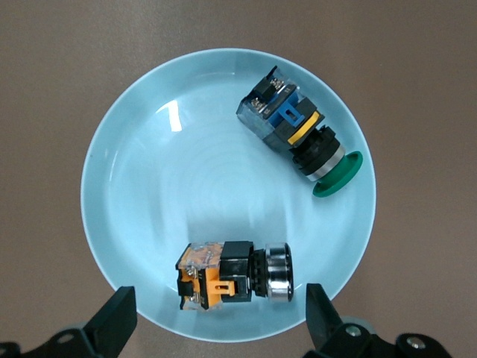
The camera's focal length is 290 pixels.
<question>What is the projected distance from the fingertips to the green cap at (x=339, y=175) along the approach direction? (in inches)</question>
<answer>0.6 inches.</answer>
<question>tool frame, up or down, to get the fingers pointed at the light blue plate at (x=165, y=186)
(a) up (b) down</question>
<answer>a</answer>
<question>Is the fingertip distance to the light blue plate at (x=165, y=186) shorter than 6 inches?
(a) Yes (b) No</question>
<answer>a</answer>
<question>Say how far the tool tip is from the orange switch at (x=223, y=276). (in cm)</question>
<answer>0.8 centimeters.</answer>
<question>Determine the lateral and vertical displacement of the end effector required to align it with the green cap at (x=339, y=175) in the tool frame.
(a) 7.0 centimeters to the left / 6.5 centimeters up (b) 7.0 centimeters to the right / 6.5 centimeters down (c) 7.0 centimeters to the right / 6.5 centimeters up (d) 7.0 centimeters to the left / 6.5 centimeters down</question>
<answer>c</answer>
